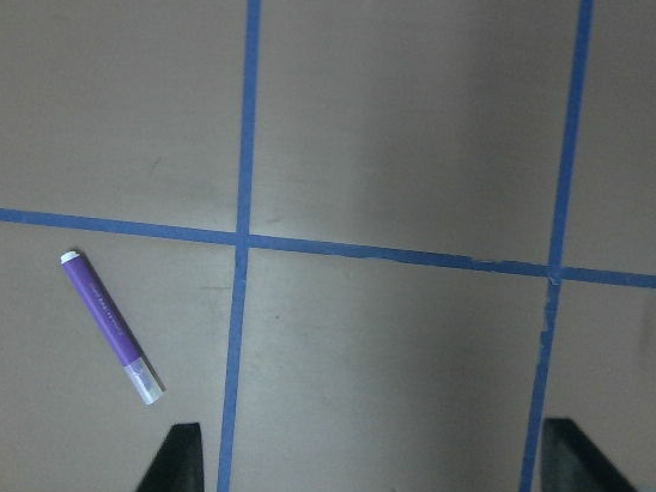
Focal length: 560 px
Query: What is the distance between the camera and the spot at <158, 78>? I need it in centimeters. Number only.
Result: 41.5
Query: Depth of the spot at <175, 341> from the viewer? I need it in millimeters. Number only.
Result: 443
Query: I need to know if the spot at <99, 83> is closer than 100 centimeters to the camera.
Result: yes
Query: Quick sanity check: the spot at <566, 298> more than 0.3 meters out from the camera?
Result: yes
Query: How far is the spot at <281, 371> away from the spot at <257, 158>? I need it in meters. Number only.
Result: 0.169
